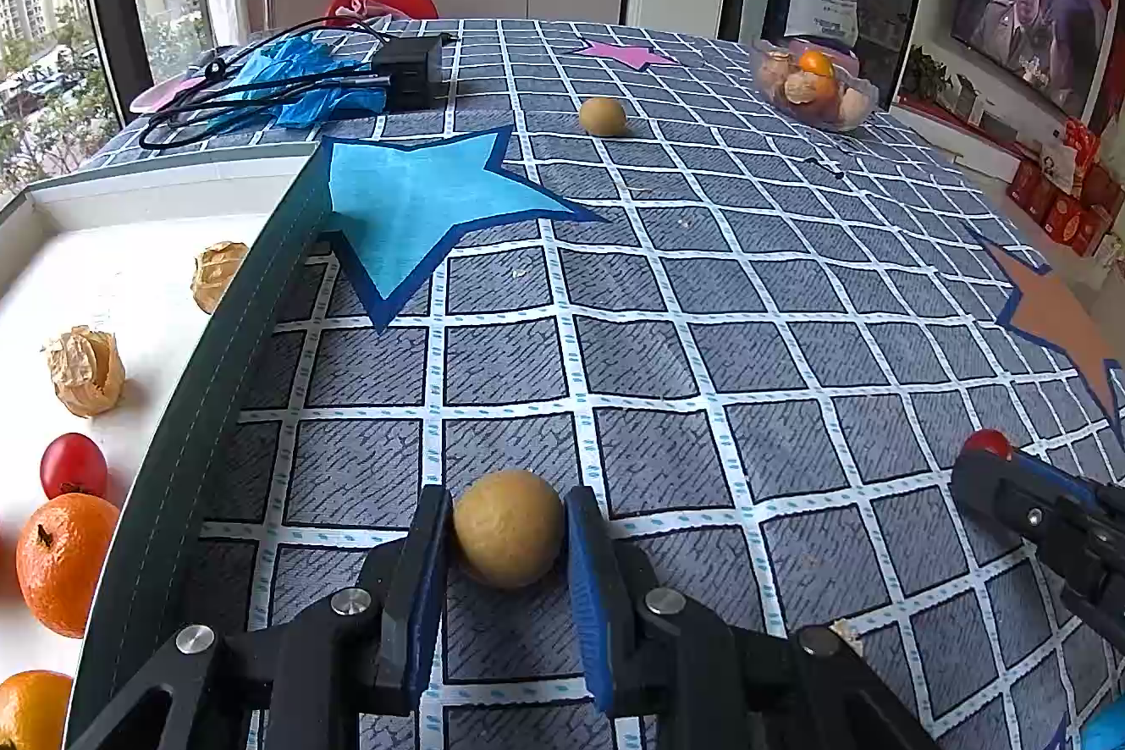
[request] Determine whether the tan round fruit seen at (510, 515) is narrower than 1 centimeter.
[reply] no
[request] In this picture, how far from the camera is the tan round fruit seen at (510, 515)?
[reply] approximately 10.5 centimeters
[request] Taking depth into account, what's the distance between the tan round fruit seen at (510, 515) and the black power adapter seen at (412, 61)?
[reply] approximately 29.1 centimeters
